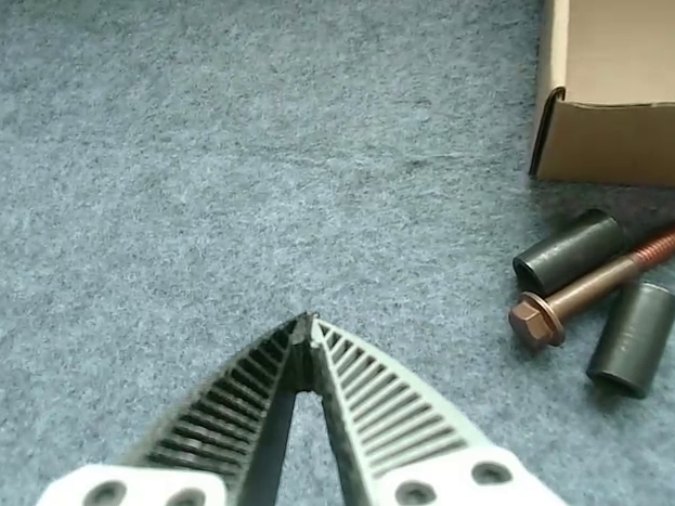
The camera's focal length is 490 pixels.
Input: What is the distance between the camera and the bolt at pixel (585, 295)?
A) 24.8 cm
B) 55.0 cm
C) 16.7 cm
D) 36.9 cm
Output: C)
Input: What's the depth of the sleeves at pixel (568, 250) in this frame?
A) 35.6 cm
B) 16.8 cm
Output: B)
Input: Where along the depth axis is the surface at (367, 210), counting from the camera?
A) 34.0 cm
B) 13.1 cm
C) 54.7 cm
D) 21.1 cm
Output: D)
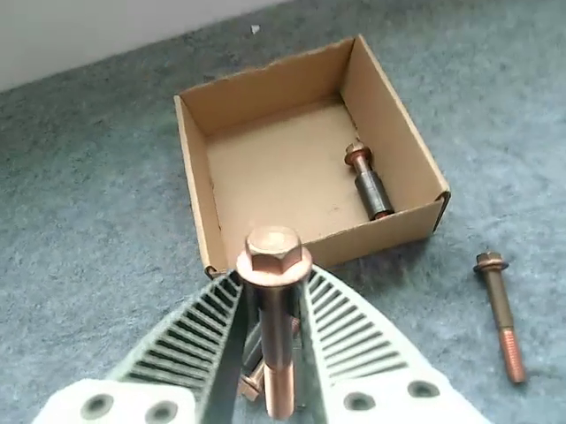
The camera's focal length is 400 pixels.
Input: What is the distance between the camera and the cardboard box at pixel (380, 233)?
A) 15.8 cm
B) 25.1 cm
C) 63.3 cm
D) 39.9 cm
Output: B)
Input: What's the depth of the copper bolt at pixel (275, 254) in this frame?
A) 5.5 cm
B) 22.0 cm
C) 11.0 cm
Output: C)
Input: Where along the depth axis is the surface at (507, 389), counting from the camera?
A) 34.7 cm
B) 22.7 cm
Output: B)
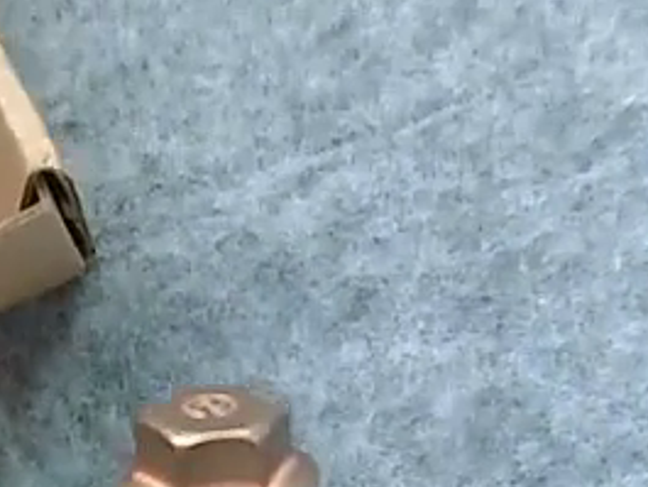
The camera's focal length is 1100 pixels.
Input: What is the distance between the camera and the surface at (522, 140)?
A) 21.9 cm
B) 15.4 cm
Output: A)
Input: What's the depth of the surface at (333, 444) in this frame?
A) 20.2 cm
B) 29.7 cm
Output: A)
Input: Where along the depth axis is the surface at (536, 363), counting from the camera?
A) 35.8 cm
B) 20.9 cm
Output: B)
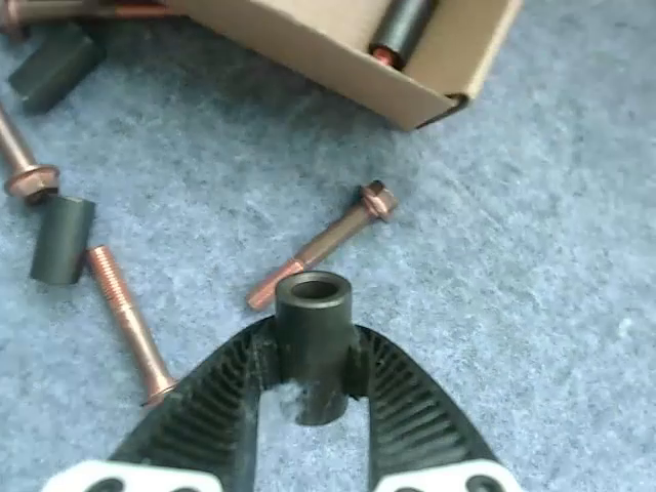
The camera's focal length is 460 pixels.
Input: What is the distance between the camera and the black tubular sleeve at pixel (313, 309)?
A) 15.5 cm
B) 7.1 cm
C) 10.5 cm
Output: C)
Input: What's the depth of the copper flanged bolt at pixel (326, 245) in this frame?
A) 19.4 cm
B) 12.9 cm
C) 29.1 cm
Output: A)
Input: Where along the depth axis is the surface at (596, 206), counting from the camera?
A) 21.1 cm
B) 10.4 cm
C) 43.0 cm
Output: A)
